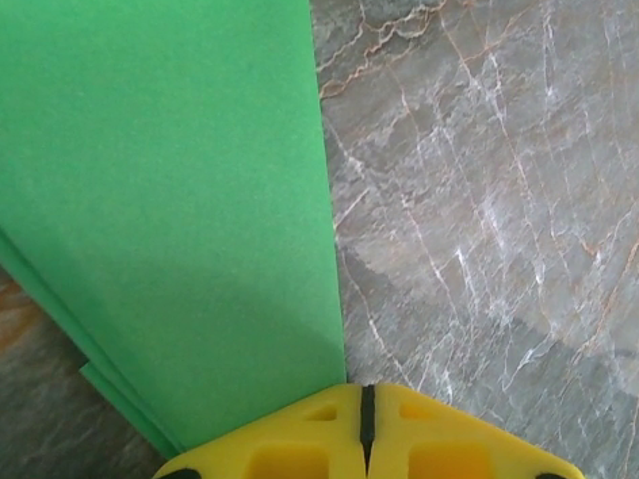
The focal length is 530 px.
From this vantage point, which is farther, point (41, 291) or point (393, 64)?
point (393, 64)

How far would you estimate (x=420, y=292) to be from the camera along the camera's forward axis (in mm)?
104

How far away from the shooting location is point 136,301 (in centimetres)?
6.7

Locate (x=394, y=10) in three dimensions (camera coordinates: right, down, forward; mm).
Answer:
(13, -39, 88)

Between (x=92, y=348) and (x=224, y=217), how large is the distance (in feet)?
0.07

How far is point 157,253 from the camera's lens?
0.223 feet

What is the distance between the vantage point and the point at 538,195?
0.13 metres

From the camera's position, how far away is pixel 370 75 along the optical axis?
0.09 meters

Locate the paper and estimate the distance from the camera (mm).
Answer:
(136, 134), 64 mm

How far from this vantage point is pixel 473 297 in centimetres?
11.6

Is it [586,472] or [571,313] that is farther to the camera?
[586,472]

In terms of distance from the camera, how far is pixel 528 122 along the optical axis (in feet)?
0.39

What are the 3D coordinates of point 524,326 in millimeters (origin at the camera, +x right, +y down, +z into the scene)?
(52, 22, 133)

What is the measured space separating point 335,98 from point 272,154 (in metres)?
0.01

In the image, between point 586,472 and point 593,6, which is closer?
point 593,6

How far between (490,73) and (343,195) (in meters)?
0.05

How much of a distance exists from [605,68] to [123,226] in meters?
0.14

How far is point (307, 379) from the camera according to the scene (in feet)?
0.28
